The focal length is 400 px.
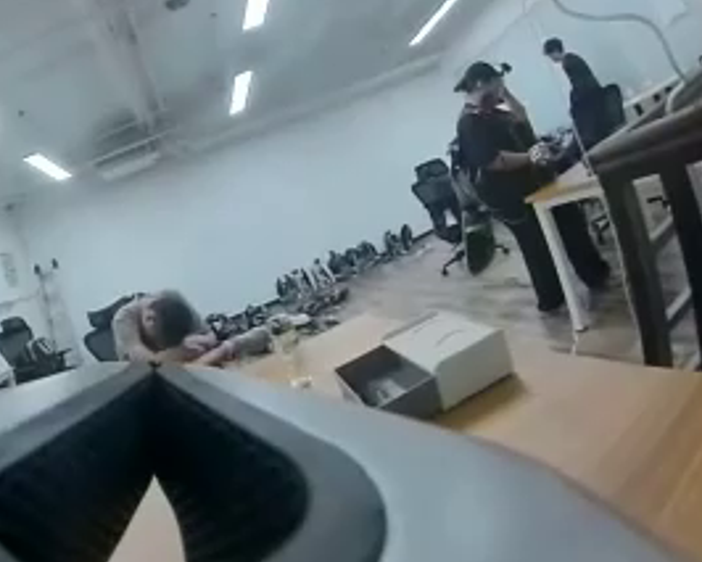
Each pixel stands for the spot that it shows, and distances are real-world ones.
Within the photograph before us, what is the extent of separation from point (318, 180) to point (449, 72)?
117.76 inches

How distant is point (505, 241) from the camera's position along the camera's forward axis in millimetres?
4666

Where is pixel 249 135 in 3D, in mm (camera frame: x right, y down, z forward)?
(-1397, -2129, 5596)

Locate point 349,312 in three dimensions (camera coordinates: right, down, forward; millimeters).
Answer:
(-11, 337, 4591)

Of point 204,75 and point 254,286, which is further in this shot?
point 254,286

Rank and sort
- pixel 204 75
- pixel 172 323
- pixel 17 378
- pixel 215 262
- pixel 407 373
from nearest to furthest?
pixel 407 373
pixel 172 323
pixel 17 378
pixel 204 75
pixel 215 262

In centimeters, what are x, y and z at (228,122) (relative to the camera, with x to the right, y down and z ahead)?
(-169.1, -232.5, 545.6)

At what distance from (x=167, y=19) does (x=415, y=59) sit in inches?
170.80

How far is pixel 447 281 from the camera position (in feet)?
14.44

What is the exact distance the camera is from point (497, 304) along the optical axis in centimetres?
328.7

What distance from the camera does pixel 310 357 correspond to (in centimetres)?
124.0

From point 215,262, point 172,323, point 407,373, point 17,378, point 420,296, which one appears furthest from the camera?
point 215,262

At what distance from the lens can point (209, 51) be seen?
4289 millimetres

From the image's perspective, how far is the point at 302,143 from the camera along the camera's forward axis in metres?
5.87

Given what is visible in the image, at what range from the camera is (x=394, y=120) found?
20.642ft

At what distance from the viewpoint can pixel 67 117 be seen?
3711 mm

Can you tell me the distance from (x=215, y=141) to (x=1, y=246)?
3699mm

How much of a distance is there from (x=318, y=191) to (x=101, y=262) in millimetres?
3457

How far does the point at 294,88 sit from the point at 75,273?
14.585 feet

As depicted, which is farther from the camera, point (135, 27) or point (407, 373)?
point (135, 27)

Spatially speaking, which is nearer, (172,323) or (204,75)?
(172,323)

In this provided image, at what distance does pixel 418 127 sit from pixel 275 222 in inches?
108.07

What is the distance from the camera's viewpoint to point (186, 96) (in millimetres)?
5054
